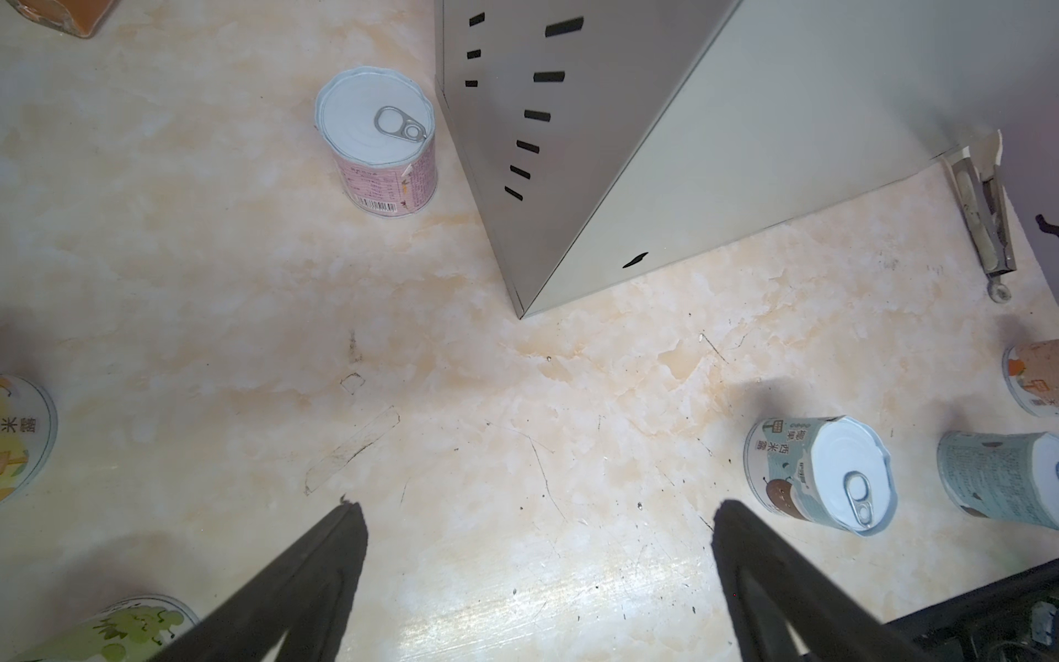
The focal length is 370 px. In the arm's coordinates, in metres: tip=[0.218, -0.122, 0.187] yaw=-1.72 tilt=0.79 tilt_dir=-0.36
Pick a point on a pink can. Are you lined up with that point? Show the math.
Pink can: at (378, 141)
Going straight down, the gripper lands at: (479, 473)
Offset right in the image ≈ -0.078 m
Offset up in the image ≈ 0.197 m
Image right, in the arm's axes = (cos(yaw), sin(yaw)) = (cos(-1.72), sin(-1.72)) = (-0.149, -0.989)
Image up, in the arm's axes = (-sin(yaw), cos(yaw)) = (0.989, -0.149)
Move = offset right · image right + offset up · image up = -0.078 · (-0.149, -0.989) + 0.197 · (0.989, -0.149) = (0.206, 0.048) m
Target = tip + move = (0.218, -0.122) + (0.206, 0.048) = (0.424, -0.074) m
Length of the move = √(0.206² + 0.048²) = 0.212 m
Lined up (within 0.02 m)? 0.212 ≥ 0.02, so no
